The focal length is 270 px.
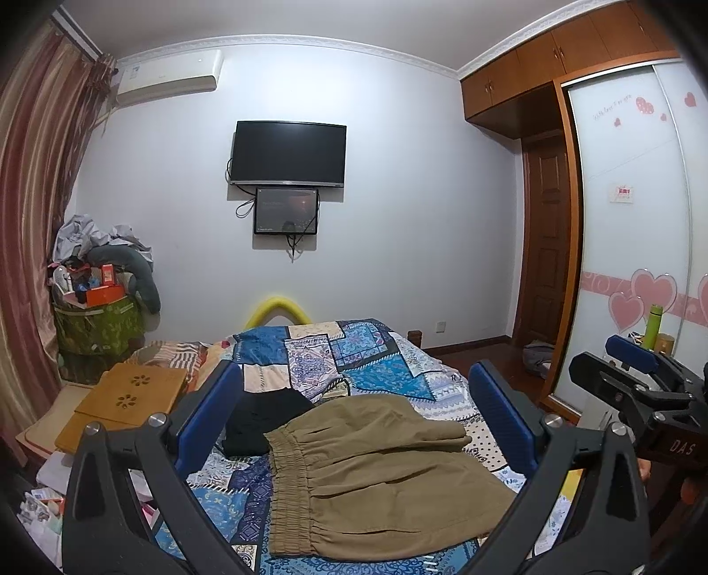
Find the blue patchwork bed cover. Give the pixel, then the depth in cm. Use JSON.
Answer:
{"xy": [354, 354], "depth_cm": 96.3}

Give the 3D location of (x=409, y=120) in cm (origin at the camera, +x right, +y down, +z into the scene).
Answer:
(40.2, -126.2, 177.8)

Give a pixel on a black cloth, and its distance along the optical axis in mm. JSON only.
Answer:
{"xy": [261, 419], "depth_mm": 608}

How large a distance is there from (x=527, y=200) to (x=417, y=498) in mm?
2578

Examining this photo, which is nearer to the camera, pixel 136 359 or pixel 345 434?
pixel 345 434

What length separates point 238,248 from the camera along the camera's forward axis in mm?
1611

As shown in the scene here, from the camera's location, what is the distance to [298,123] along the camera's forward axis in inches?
59.62

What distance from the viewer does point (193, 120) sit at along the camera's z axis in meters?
1.356

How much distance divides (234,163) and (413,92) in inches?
58.23

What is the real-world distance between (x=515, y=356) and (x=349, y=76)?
8.836 feet

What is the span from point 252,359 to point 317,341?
0.260m

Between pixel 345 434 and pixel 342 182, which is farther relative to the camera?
pixel 342 182

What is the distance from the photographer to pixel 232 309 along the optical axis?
1652 mm

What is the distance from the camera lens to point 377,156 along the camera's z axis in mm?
1760

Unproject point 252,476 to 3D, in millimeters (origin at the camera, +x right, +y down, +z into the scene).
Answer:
(-191, 351, 383)

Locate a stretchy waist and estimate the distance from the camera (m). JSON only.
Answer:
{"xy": [290, 494], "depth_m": 0.280}

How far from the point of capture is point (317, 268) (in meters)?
1.779

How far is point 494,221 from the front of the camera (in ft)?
7.060

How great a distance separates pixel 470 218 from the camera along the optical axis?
6.778ft

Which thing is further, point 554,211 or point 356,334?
point 554,211
